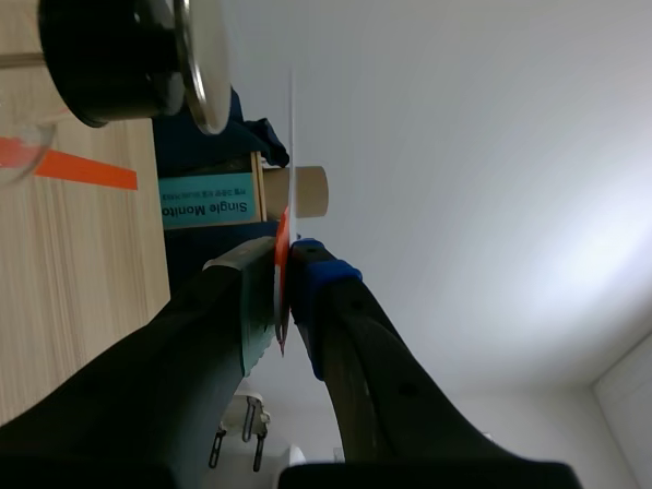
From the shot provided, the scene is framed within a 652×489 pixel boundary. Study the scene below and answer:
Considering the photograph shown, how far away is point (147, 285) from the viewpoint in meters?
0.458

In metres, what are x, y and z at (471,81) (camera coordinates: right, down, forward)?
(0.330, -0.371, 0.963)

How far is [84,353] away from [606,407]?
253.4 cm

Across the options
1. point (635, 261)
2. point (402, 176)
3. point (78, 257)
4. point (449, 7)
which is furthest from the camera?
point (635, 261)

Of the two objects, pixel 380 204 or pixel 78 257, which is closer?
pixel 78 257

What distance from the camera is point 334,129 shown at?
1.038 metres

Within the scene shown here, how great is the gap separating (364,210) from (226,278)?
1.153m

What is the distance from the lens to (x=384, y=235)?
52.04 inches

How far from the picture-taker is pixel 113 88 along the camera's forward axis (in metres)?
0.112

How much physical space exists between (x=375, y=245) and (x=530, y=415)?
1516 millimetres

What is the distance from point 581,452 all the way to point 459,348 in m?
0.902

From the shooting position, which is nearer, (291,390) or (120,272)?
(120,272)

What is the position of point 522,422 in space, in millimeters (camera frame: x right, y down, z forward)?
(1009, 917, 2172)

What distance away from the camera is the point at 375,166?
1.125 meters

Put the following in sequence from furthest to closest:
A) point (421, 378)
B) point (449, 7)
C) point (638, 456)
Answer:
point (638, 456) > point (449, 7) > point (421, 378)

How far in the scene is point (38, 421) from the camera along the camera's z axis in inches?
2.23

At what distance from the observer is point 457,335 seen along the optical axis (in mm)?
1794

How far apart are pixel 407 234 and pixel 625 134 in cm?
62.2

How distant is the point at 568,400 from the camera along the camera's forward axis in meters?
2.216

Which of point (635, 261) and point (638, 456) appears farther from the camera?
point (638, 456)

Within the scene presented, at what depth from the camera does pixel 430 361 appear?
1955mm

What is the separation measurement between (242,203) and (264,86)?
47.4 cm

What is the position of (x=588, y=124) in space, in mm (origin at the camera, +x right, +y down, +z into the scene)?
(657, -300, 1058)
